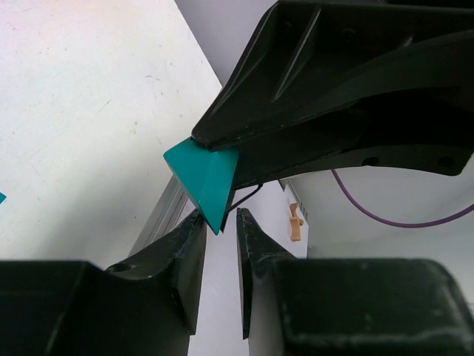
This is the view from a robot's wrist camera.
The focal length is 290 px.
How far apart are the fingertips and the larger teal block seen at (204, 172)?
4.2 centimeters from the fingertips.

